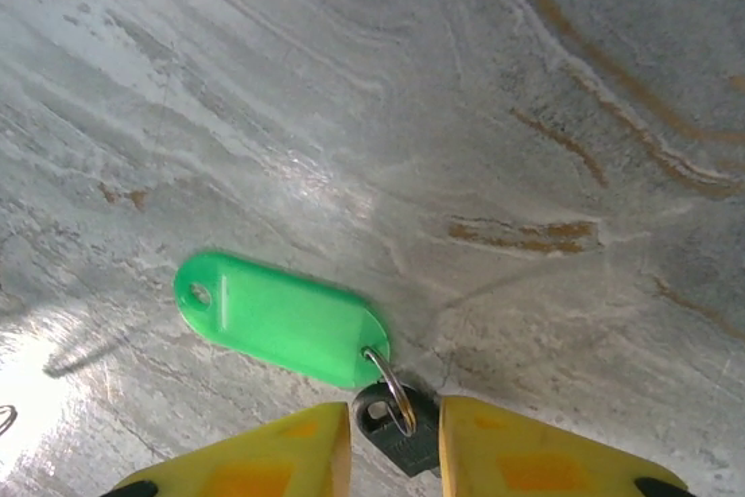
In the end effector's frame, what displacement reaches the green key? left: 1.7 centimetres, up: 0.8 centimetres, forward: 1.8 centimetres
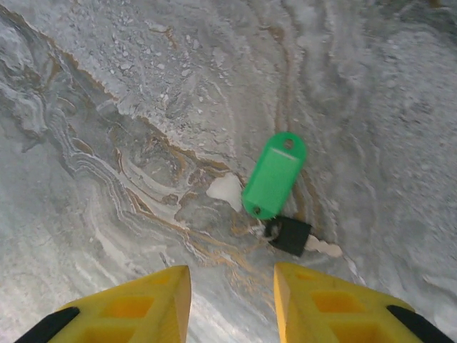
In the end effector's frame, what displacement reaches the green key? right: 2.7 centimetres, up: 1.6 centimetres, forward: 6.7 centimetres
